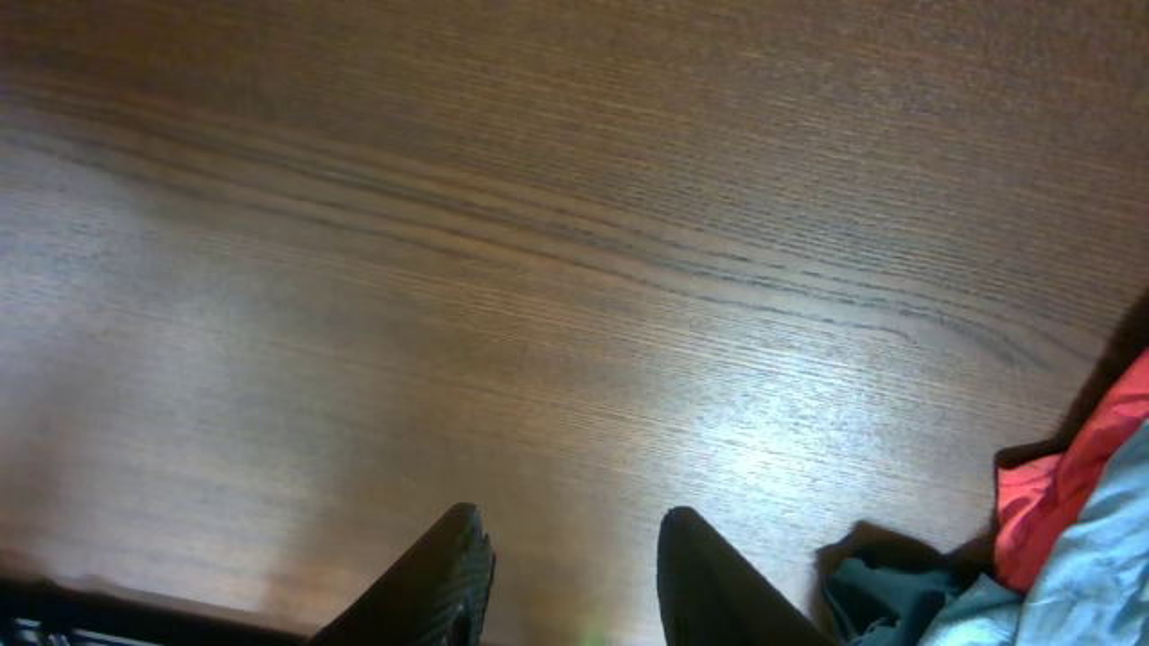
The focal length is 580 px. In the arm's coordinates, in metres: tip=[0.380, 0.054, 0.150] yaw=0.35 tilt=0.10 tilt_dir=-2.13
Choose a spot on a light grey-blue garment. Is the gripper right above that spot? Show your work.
Light grey-blue garment: at (1087, 602)
Going straight down, the gripper lands at: (602, 224)
Gap right in the picture ≈ 0.227 m
Gap up in the picture ≈ -0.162 m
Picture right, in the arm's axes = (cos(yaw), sin(yaw)) = (cos(0.35), sin(0.35)) = (0.939, 0.343)
Picture up, in the arm's axes = (-sin(yaw), cos(yaw)) = (-0.343, 0.939)
Move = gap right * picture right + gap up * picture up = 0.227 * (0.939, 0.343) + (-0.162) * (-0.343, 0.939) = (0.269, -0.074) m
New position = tip + move = (0.380, 0.054) + (0.269, -0.074) = (0.649, -0.020) m
Length of the move = sqrt(0.269^2 + (-0.074)^2) = 0.279 m
Lined up (within 0.02 m)? 0.279 >= 0.02, so no
